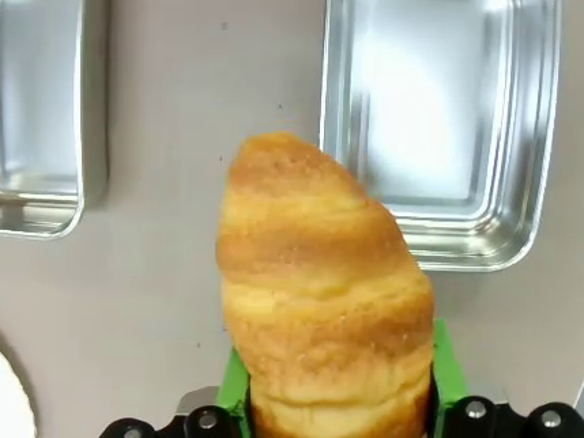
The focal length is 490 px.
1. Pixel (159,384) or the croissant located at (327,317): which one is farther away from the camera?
pixel (159,384)
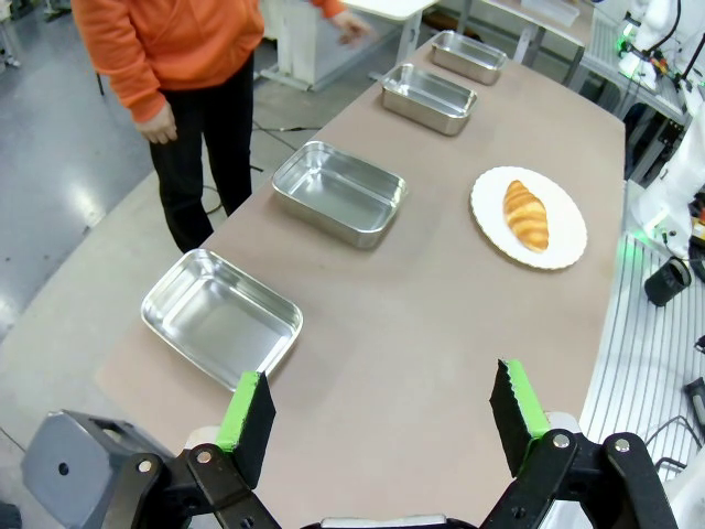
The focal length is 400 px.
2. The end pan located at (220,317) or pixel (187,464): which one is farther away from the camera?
end pan located at (220,317)
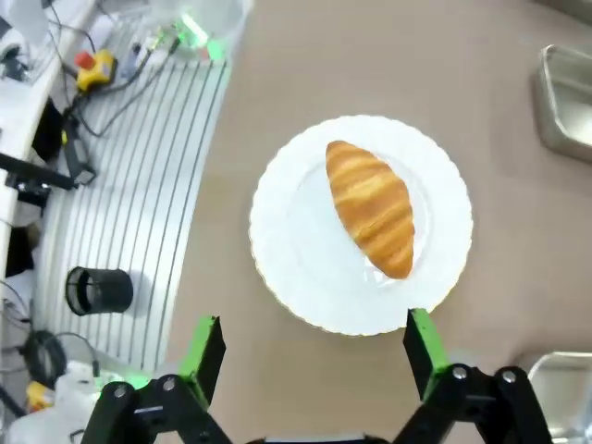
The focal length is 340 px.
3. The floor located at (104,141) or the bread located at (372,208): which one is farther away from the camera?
floor
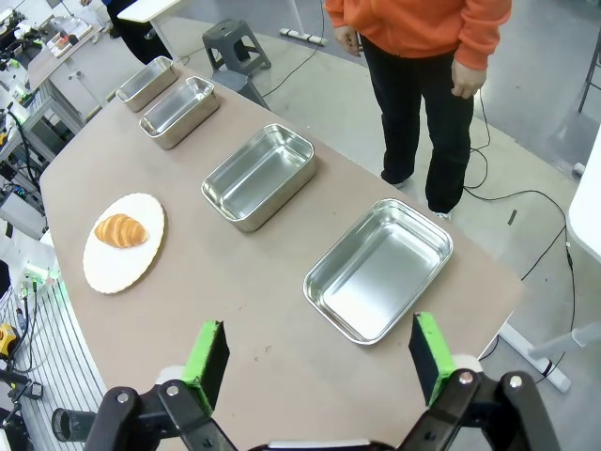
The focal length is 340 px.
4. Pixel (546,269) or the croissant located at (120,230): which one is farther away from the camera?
pixel (546,269)
